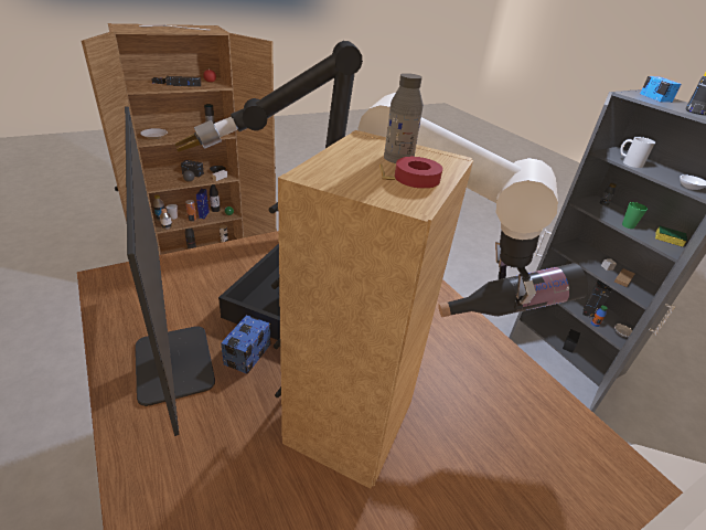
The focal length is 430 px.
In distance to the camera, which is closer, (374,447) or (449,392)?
(374,447)

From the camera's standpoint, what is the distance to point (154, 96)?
249.1 cm

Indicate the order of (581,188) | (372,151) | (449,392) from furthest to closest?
(581,188)
(449,392)
(372,151)

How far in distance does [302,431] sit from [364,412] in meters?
0.185

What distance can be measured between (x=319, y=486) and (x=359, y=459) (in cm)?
10.6

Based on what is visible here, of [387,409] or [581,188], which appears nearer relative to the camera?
[387,409]

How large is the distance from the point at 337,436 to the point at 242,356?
333mm

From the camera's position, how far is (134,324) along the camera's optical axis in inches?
45.88

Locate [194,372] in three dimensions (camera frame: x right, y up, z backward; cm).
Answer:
(-37.9, -25.8, -103.9)

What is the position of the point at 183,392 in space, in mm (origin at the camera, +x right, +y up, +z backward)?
(-387, -291, -991)

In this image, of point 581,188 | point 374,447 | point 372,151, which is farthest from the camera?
point 581,188

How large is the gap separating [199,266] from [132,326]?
11.76 inches

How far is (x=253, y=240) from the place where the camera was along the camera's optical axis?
1546 millimetres

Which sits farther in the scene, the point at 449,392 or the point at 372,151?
the point at 449,392

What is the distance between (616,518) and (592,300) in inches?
66.13

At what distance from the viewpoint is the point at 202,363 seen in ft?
3.488

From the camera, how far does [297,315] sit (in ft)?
2.266

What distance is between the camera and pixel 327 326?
2.209ft

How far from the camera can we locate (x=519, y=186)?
686mm

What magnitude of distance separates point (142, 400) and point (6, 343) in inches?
72.58

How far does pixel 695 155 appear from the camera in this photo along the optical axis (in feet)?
6.313

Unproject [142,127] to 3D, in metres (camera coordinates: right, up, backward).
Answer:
(-1.235, 0.807, -2.548)

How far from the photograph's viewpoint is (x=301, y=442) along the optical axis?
0.883m
